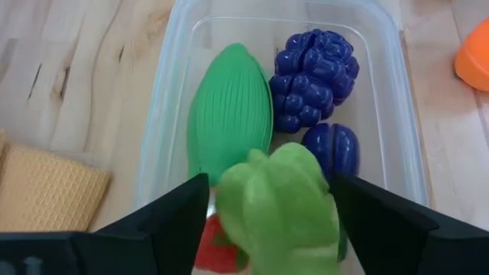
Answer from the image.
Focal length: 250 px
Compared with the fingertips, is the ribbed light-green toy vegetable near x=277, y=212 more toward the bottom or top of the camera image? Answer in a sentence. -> The ribbed light-green toy vegetable near x=277, y=212 is nearer the bottom of the camera image than the fingertips.
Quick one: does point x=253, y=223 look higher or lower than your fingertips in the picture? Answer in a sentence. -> Point x=253, y=223 is lower in the picture.
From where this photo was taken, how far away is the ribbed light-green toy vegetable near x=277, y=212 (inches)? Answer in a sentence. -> The ribbed light-green toy vegetable near x=277, y=212 lies at roughly 4 inches from the camera.
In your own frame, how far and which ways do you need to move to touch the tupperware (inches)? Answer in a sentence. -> Reaching the tupperware means the fingers travel 2 inches left, 3 inches up and 5 inches forward.
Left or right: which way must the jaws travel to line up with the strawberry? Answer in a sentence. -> With respect to the fingers, the strawberry is located on the left.
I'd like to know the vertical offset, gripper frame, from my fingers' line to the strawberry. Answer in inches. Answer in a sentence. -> To bring the jaws onto the strawberry vertically in the wrist view, the gripper should travel 1 inch down.
